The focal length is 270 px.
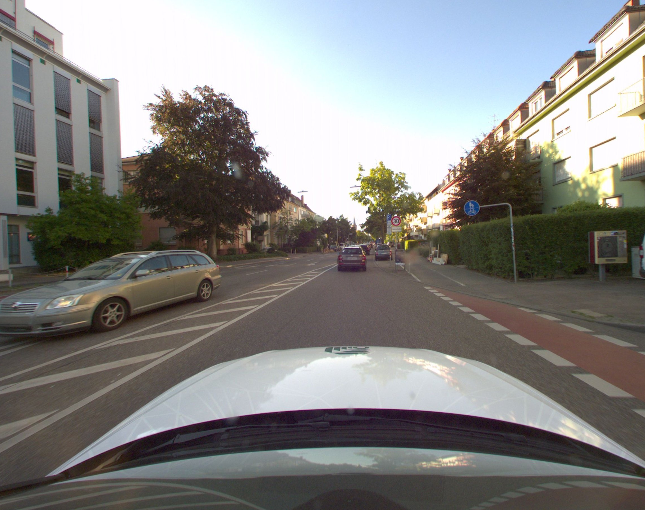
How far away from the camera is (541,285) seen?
8.59m

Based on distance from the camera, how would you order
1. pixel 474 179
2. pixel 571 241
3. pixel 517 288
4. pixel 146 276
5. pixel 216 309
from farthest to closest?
1. pixel 474 179
2. pixel 571 241
3. pixel 517 288
4. pixel 216 309
5. pixel 146 276

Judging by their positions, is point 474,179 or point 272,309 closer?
point 272,309

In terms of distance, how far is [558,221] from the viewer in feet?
29.8

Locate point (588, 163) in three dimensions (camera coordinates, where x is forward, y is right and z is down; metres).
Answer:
(14.17, 15.23, -5.13)

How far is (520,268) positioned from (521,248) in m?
0.75

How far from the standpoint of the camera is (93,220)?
18717 millimetres

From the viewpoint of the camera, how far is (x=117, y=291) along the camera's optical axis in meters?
5.72

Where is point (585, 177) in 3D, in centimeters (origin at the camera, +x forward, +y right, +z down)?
(1446, 1530, -445)

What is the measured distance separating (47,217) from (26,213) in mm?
1874

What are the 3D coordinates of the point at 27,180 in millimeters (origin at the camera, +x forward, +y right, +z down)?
(24181, -24169, -6125)

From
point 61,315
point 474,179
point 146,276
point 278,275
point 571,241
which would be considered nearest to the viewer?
point 61,315

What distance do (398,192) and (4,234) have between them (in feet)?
101

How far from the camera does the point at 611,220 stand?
876 cm

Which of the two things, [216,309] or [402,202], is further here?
[402,202]

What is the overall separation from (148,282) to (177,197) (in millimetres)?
19273

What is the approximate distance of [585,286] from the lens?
7849 millimetres

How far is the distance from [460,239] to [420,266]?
10.0ft

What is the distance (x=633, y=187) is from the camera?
11.6m

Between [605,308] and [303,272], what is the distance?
1263 centimetres

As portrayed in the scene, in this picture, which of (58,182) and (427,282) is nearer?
(427,282)

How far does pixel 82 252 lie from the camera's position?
2069cm

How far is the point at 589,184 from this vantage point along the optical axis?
14.2 metres
